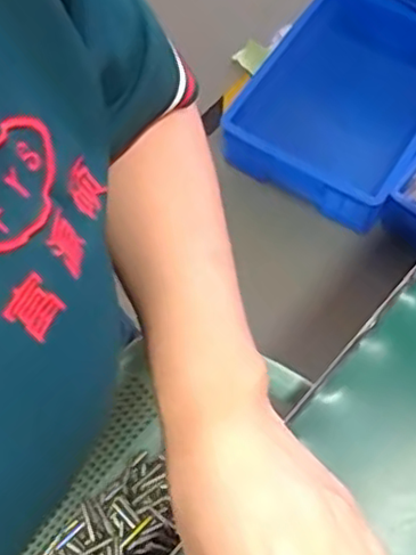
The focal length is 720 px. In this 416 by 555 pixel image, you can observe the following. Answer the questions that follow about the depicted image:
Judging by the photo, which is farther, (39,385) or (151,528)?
(151,528)

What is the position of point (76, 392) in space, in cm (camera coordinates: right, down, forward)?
(-4.4, 3.9, 24.6)

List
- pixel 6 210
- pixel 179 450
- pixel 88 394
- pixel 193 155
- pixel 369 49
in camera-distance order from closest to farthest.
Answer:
pixel 6 210 → pixel 88 394 → pixel 179 450 → pixel 193 155 → pixel 369 49

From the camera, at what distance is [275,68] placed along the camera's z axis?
4.823ft

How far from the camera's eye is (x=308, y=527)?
274mm

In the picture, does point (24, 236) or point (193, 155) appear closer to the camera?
point (24, 236)

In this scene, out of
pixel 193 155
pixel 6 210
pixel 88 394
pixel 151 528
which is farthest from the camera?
pixel 151 528

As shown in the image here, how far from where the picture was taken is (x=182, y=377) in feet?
1.02

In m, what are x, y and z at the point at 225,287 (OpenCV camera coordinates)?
(0.008, 0.005, 0.336)

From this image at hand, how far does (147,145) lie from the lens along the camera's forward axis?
1.144ft

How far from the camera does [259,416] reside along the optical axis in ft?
1.00

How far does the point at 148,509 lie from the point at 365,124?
3.513ft

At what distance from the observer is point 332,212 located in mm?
1175

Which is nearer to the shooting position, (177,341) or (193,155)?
(177,341)

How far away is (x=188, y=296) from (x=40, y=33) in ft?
0.42

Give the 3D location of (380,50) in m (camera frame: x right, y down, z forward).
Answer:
(0.304, -0.398, 1.273)

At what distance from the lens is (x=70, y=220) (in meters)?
0.25

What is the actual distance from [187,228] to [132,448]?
0.655ft

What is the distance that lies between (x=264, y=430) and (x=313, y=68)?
122.5 cm

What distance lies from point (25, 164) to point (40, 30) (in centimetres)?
4.2

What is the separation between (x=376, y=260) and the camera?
3.820ft

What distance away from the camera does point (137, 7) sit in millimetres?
349

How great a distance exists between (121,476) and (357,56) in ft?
3.47
